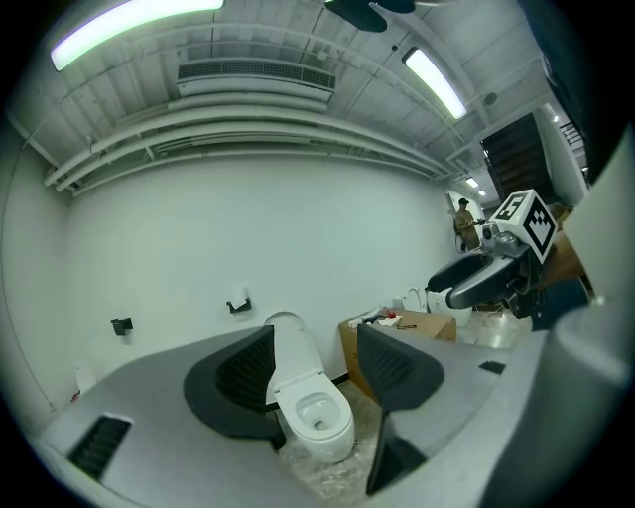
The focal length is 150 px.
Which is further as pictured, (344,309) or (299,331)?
(344,309)

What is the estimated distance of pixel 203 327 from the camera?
37.92 inches

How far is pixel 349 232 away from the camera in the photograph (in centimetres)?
164.0

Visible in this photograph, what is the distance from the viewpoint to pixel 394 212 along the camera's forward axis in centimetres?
204.2

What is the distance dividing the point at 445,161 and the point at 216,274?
450.4 cm

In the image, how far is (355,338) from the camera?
1.13m

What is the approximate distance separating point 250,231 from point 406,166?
2.73m

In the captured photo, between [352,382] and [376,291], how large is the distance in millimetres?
1042

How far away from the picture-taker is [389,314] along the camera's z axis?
49.70 inches

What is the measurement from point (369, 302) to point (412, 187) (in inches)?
93.05

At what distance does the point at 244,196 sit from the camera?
126.6cm

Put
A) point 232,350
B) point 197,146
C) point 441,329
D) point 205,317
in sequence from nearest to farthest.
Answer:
point 232,350, point 441,329, point 205,317, point 197,146

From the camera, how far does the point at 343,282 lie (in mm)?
1507

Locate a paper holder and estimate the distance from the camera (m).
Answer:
(238, 306), 1.013 m

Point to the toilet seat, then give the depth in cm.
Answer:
(287, 345), 98.9 cm

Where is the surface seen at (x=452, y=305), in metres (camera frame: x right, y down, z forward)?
(0.158, 0.059, 0.135)

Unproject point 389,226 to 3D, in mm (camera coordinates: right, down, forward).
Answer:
(984, -385, 1932)

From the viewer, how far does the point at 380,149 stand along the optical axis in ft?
5.59

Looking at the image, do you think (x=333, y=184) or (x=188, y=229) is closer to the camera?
(x=188, y=229)
